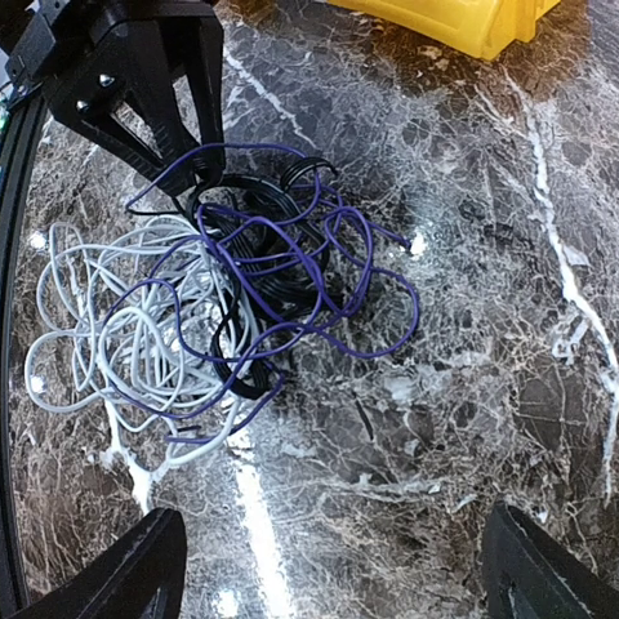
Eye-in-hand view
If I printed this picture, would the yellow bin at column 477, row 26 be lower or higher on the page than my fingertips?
Higher.

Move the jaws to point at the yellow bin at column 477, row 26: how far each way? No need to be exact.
Right by 3 inches, up by 5 inches.

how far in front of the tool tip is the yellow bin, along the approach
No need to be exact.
About 6 inches.

